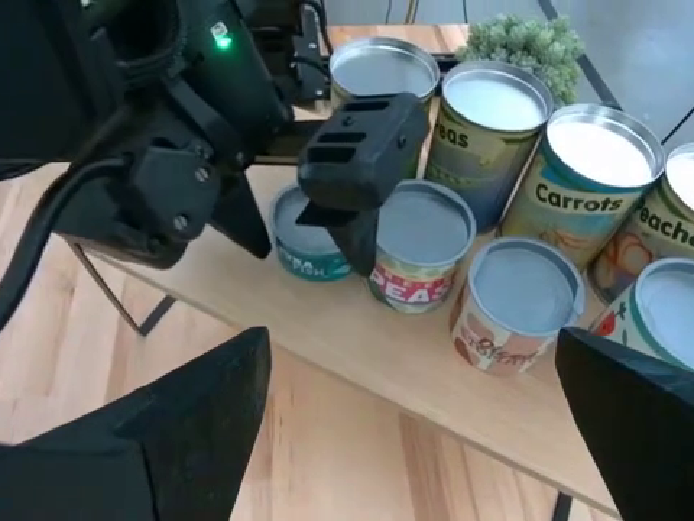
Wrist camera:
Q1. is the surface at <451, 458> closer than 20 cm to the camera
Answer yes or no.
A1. no

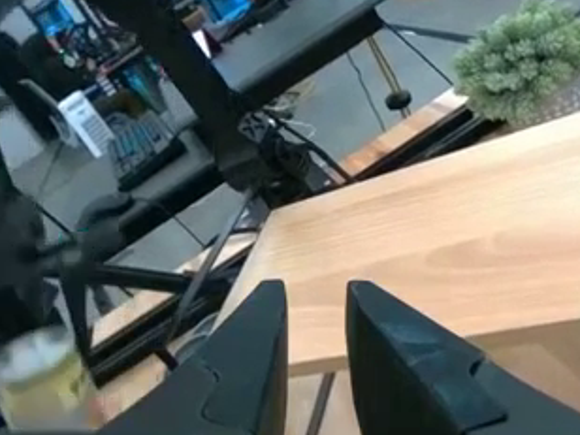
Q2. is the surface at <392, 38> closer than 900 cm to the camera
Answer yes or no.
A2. yes

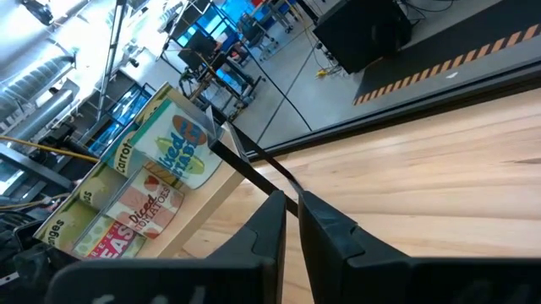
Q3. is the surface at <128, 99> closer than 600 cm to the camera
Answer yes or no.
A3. yes

